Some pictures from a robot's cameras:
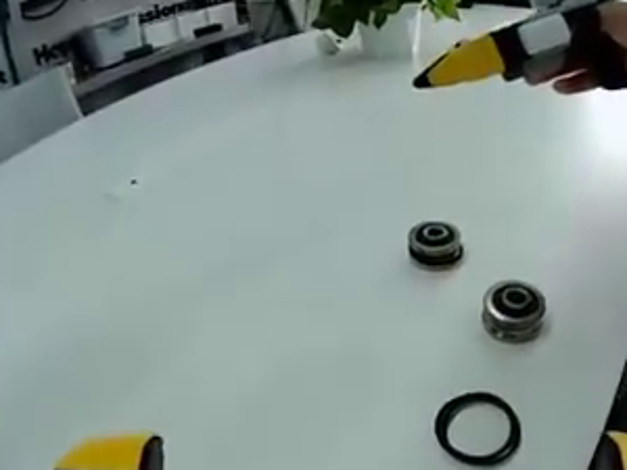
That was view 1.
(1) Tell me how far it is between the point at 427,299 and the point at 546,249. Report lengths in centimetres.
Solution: 11.4
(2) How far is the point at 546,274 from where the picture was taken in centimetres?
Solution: 29.8
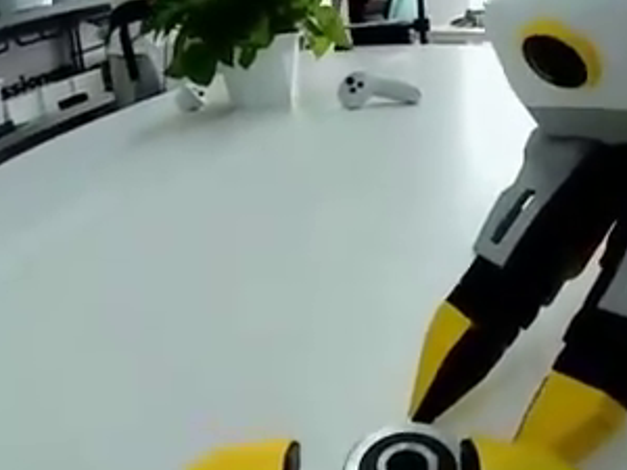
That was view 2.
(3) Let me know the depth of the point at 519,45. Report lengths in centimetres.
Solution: 11.5
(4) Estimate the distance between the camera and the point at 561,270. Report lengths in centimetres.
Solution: 15.4
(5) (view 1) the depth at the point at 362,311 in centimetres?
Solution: 30.4
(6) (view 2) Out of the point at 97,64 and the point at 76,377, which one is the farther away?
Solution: point at 97,64
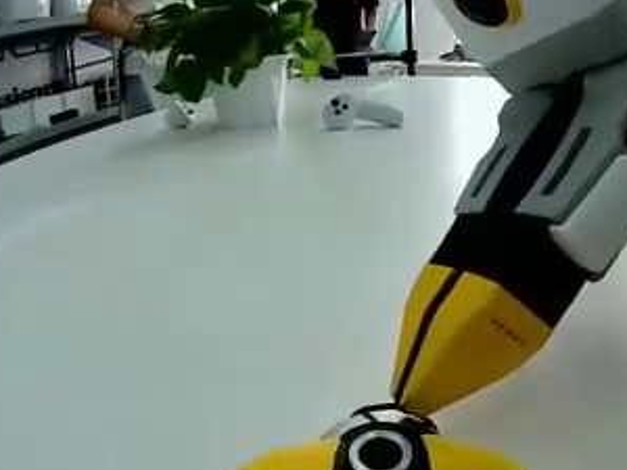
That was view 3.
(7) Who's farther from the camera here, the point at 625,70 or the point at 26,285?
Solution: point at 26,285
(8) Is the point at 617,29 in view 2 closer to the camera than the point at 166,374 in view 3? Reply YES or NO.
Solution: YES
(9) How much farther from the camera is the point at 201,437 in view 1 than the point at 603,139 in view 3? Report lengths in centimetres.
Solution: 14.0
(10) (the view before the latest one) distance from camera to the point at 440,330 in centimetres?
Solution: 15.8
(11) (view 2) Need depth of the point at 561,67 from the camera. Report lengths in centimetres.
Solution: 11.1
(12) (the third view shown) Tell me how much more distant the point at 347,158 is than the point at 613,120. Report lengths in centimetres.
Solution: 42.8
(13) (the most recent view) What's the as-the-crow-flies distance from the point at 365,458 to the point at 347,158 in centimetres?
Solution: 44.6
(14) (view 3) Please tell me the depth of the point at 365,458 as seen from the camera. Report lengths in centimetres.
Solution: 11.1
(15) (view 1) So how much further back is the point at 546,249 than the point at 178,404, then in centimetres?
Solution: 5.8
